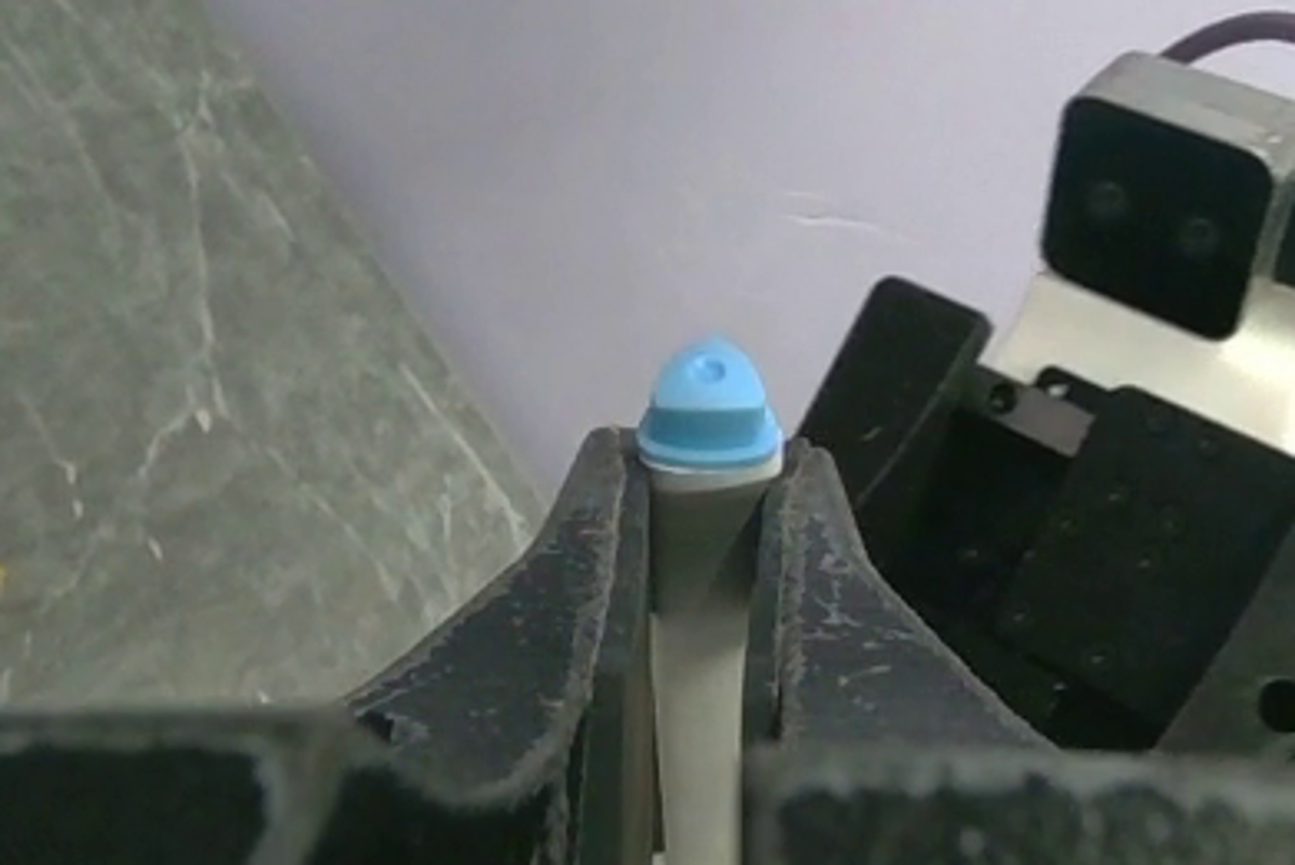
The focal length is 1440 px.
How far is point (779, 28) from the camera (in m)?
0.760
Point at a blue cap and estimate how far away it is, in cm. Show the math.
Location: (707, 429)
Edge pixels: (708, 343), (708, 468)
Size in pixels = 468 - 343 = 125 px
Actual size: about 1.2 cm
Distance from the camera = focal length * actual size / size in pixels = 1440 * 1.2 / 125 = 13.8 cm
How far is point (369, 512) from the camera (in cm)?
63.2
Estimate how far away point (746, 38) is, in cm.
76.5
